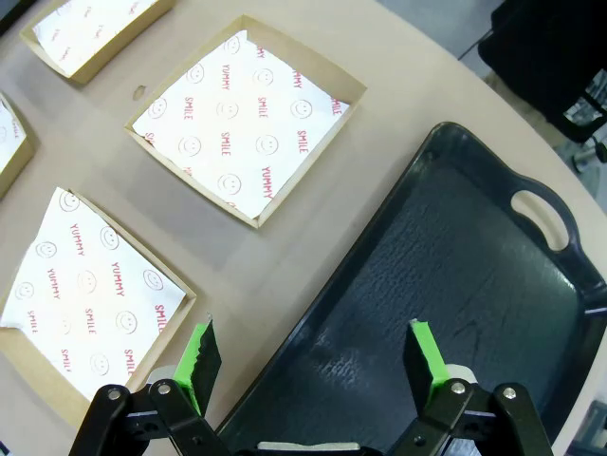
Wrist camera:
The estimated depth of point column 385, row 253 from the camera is 26 cm.
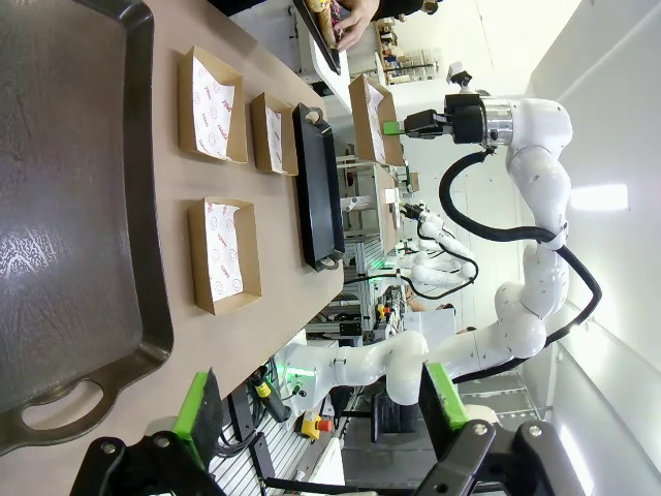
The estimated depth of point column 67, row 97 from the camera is 25 cm.
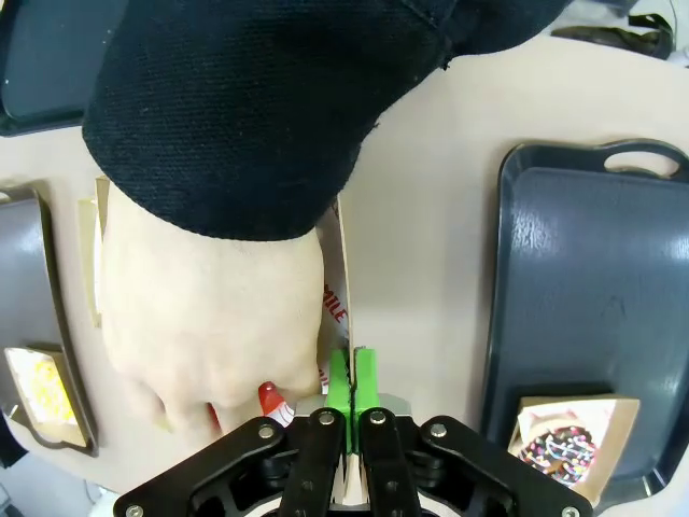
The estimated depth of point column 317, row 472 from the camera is 9 cm.
